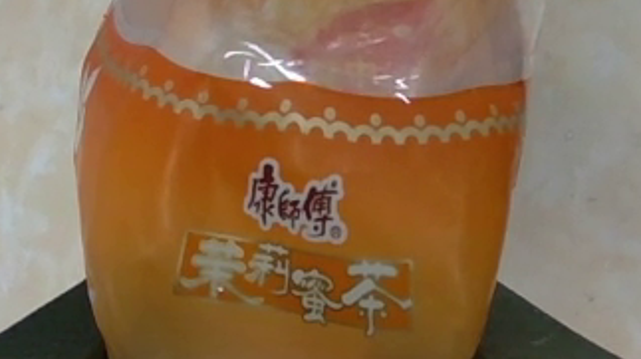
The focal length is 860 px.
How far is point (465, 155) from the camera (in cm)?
8.0
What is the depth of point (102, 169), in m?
0.087
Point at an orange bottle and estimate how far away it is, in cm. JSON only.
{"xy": [302, 116], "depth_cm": 8.0}
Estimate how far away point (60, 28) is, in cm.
41.7
